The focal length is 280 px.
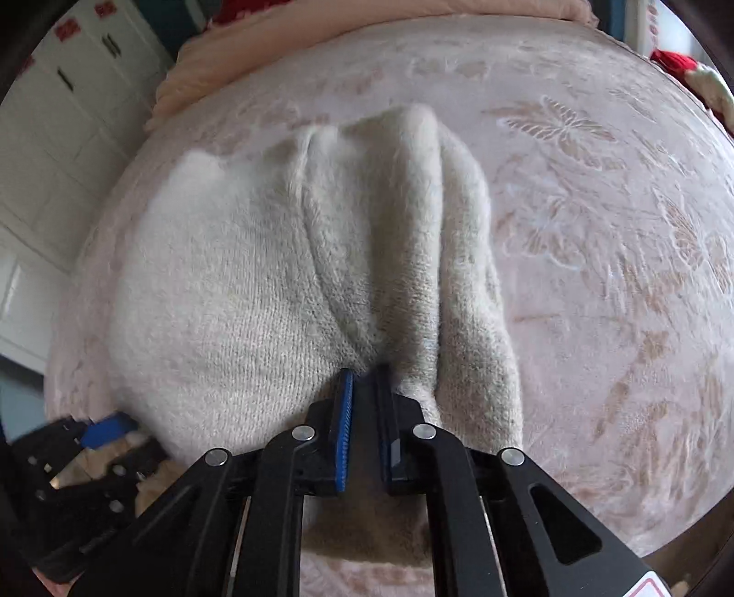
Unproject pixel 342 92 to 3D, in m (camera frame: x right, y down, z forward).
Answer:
(-0.035, -0.290, 0.301)

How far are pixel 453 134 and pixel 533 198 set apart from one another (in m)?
0.10

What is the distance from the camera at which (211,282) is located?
0.13m

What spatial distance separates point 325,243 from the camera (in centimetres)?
12.6

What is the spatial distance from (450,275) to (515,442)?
7.5 cm

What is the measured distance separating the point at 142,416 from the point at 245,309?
92 mm

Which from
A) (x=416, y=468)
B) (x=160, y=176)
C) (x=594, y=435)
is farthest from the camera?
(x=160, y=176)

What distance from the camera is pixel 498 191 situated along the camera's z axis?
171mm

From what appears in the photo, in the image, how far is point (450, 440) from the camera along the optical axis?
0.07m

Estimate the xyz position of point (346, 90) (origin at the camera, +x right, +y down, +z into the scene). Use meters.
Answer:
(-0.030, -0.292, 0.300)

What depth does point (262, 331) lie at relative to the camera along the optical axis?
123mm

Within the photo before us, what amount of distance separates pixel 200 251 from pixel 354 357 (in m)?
0.10

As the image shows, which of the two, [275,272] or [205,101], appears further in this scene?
[205,101]

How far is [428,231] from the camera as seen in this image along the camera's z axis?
113 mm

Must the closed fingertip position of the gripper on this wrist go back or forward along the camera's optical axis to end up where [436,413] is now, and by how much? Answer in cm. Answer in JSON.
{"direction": "back", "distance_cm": 2.2}

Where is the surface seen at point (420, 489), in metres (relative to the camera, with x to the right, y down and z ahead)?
(0.014, 0.049, 0.064)

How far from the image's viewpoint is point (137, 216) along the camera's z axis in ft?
1.14

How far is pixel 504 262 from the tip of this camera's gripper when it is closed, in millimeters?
101

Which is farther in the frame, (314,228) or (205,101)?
(205,101)

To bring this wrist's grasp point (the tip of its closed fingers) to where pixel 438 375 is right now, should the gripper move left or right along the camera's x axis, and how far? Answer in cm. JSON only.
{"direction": "right", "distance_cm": 2.8}

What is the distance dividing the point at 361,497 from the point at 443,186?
5.62 inches

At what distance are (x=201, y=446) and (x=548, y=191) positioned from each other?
0.26 metres

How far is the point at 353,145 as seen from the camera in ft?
0.45

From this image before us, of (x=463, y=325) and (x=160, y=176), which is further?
(x=160, y=176)

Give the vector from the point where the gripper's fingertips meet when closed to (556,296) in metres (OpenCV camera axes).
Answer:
(0.102, -0.043, 0.003)

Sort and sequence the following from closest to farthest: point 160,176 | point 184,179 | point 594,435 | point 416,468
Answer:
point 416,468 → point 594,435 → point 184,179 → point 160,176

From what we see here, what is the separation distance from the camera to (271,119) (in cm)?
32.0
